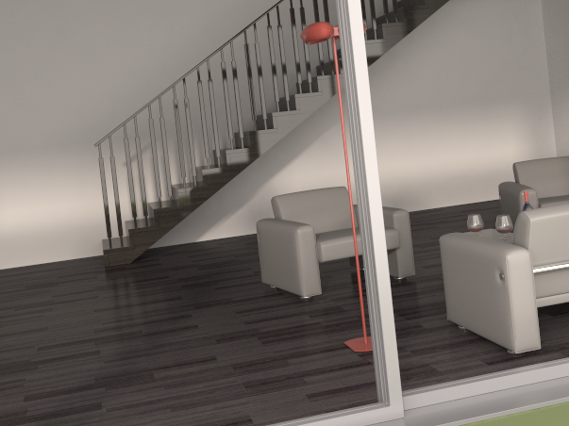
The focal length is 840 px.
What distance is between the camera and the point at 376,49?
9.31 metres

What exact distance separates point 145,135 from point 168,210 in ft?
4.26

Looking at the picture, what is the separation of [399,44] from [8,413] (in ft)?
24.3

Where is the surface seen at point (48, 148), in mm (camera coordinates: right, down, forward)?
(-2660, -737, 9579)

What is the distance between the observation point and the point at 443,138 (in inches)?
418

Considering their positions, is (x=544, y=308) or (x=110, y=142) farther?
(x=110, y=142)

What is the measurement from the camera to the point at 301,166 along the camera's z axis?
1024 centimetres

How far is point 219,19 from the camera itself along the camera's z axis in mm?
9875

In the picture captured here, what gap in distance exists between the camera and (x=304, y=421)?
11.2 ft

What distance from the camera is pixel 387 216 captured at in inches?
249

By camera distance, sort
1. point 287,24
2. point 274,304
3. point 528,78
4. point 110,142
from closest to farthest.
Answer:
point 274,304, point 110,142, point 287,24, point 528,78

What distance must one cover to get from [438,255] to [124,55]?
458cm

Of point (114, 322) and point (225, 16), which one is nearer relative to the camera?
point (114, 322)

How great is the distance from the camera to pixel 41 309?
272 inches

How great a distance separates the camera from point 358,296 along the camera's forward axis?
19.6 ft

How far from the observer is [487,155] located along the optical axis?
10.8m

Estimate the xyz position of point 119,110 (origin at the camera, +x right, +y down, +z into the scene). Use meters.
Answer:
(-1.91, -1.19, 9.71)

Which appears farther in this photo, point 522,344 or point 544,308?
point 544,308

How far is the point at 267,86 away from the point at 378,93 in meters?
1.43

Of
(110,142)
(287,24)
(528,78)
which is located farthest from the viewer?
(528,78)

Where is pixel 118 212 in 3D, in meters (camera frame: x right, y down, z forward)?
(-1.72, -0.01, 8.83)

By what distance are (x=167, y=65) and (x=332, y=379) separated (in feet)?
20.9

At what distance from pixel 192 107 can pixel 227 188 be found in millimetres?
1055
